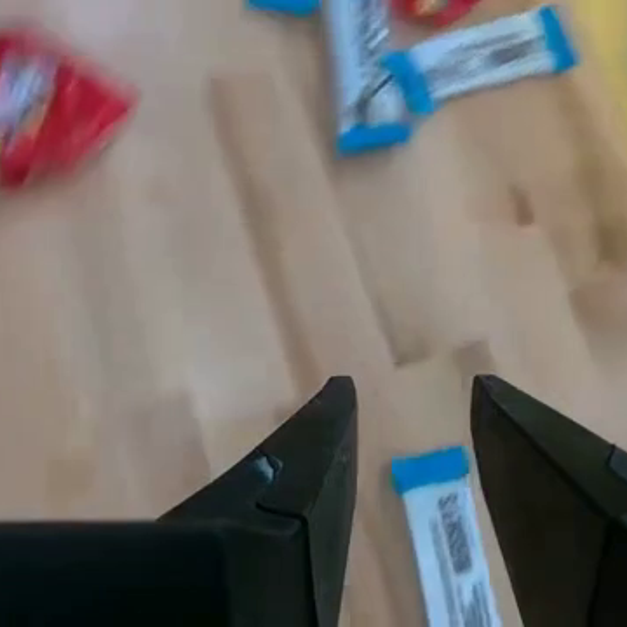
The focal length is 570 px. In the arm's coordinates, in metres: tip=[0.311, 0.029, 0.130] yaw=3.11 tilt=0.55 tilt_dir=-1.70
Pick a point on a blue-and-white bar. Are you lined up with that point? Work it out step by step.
Blue-and-white bar: pixel (443, 533)
Spot straight below the gripper: (377, 412)
Offset right in the image ≈ 0.027 m
Offset up in the image ≈ -0.049 m
Image right, in the arm's axes = (cos(yaw), sin(yaw)) = (cos(3.11), sin(3.11)) = (-1.000, 0.032)
Image up, in the arm's axes = (-sin(yaw), cos(yaw)) = (-0.032, -1.000)
Move = offset right * image right + offset up * image up = 0.027 * (-1.000, 0.032) + (-0.049) * (-0.032, -1.000) = (-0.025, 0.050) m
New position = tip + move = (0.311, 0.029) + (-0.025, 0.050) = (0.286, 0.079) m
Distance to move = sqrt((-0.025)^2 + 0.050^2) = 0.056 m
Lined up (within 0.02 m)? 0.056 >= 0.02, so no
